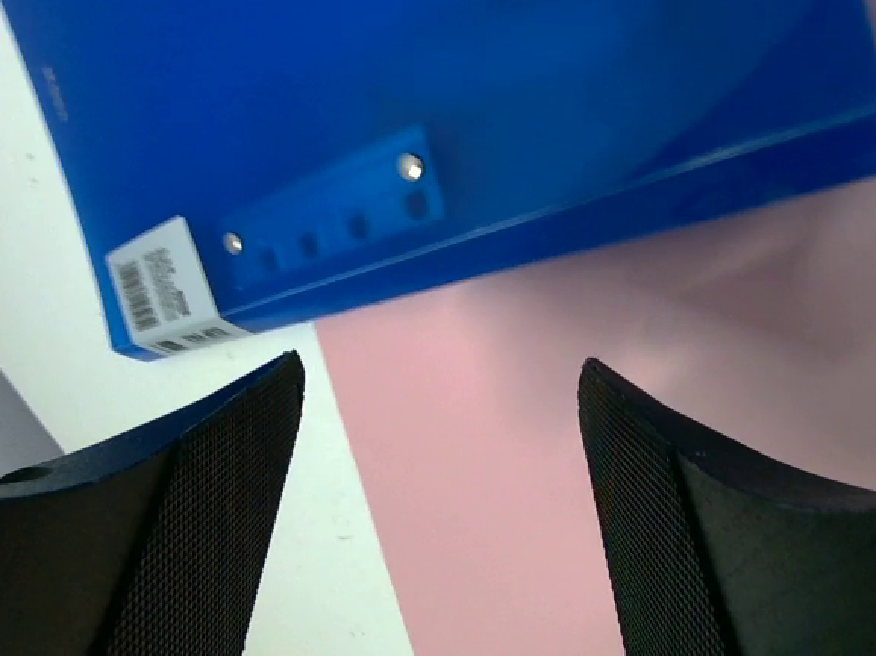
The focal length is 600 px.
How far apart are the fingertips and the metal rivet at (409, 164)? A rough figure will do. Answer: About 7 centimeters
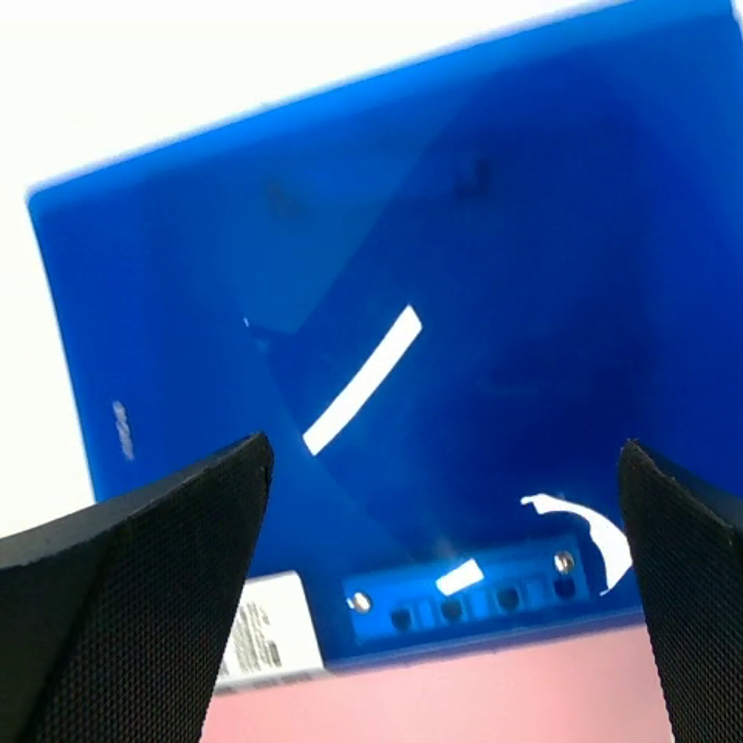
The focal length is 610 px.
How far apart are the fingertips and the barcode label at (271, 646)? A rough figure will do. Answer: About 17 centimeters
